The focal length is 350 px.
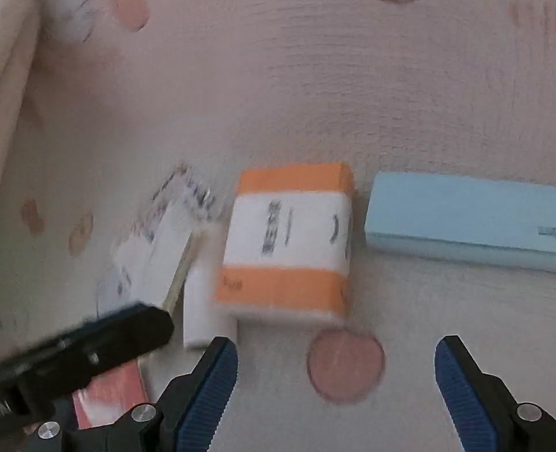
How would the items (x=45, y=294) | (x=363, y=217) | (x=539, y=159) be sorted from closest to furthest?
(x=539, y=159) < (x=363, y=217) < (x=45, y=294)

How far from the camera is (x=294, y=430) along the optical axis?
0.761 ft

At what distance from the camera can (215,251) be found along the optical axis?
0.929 ft

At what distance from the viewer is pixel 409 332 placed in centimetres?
22.6

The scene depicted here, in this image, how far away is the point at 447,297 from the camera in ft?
0.732

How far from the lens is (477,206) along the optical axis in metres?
0.208

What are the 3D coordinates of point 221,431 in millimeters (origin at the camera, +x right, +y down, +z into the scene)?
(-53, 167, 257)

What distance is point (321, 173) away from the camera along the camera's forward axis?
255 mm

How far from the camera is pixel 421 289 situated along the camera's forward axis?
0.234 metres

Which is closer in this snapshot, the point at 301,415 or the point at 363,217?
the point at 301,415

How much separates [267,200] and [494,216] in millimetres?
159

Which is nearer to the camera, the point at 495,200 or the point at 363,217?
the point at 495,200

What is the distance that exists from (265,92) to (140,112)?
201 millimetres

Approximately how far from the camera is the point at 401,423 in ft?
0.659

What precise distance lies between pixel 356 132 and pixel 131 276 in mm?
278

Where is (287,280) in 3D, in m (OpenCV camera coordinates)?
(0.006, 0.036, 0.230)

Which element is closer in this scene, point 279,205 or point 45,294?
point 279,205

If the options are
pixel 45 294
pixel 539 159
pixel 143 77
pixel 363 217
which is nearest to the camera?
pixel 539 159

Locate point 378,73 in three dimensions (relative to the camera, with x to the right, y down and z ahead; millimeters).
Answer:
(69, -112, 233)

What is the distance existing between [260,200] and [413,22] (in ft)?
0.548

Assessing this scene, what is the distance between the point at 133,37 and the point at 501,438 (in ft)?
1.365

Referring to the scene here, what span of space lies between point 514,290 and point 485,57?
16.0 centimetres

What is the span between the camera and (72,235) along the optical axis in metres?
0.475
